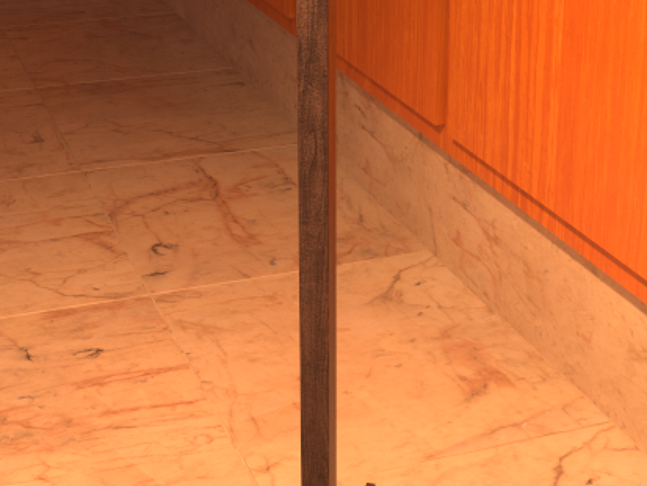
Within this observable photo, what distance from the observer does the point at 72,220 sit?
9.10 ft

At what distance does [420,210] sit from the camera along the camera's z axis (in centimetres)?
264

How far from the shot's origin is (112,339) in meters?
2.31

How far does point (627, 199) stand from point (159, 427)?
752 mm

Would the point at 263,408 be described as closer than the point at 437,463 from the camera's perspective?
No

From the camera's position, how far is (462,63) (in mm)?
2243

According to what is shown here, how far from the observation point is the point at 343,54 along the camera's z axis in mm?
2775

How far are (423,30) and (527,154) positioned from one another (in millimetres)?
401

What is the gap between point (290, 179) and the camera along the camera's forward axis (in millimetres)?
2975

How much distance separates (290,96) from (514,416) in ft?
4.70

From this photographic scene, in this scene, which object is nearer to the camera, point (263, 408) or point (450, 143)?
point (263, 408)

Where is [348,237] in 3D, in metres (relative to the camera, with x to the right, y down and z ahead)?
(0.05, -0.01, 2.69)

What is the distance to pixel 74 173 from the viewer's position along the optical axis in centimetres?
302

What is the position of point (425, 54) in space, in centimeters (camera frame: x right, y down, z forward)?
(18, -33, 238)

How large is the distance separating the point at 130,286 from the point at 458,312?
22.9 inches

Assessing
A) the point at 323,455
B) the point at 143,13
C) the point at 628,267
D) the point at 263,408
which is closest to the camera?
the point at 323,455

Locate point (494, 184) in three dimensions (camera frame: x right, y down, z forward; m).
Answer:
(0.28, -0.10, 2.25)

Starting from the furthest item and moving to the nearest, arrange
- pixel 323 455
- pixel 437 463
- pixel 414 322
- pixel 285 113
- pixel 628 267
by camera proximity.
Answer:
pixel 285 113, pixel 414 322, pixel 437 463, pixel 628 267, pixel 323 455

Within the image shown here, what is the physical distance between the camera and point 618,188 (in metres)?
1.84

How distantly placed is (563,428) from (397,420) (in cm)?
24

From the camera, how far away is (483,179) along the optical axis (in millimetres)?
2283

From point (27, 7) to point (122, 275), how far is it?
211 cm
